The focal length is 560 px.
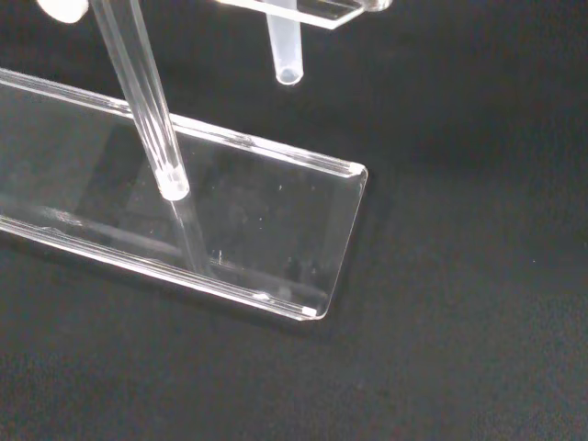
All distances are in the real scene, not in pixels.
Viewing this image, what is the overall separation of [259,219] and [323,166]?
0.163ft

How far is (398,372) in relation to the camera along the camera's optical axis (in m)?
0.266

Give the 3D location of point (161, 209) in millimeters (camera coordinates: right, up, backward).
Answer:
(-73, 7, -305)

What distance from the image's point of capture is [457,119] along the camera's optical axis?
0.342 meters

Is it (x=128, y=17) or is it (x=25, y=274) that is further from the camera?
(x=25, y=274)

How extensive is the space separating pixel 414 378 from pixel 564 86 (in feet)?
0.707

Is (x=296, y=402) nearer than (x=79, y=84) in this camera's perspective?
Yes

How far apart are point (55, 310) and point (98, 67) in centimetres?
16.1

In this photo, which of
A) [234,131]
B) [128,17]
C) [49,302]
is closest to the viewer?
[128,17]

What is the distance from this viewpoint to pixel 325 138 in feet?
1.092

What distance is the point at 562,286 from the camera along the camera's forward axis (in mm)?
290

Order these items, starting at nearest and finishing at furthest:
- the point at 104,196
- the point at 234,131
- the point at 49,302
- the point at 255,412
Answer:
the point at 255,412 → the point at 49,302 → the point at 104,196 → the point at 234,131

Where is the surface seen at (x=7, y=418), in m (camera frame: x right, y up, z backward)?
(-0.129, -0.088, -0.252)

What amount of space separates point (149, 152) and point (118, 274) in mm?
67

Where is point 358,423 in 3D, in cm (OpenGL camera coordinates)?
(2.8, -9.1, -25.5)

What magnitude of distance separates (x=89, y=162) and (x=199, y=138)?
0.063 metres

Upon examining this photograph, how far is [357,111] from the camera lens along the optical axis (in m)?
0.343

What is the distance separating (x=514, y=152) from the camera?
331mm

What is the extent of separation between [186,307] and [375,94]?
0.175 m

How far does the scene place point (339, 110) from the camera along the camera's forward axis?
34.3cm

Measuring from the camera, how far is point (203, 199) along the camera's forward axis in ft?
1.010

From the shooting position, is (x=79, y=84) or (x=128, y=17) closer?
(x=128, y=17)

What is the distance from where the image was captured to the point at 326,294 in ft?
0.928
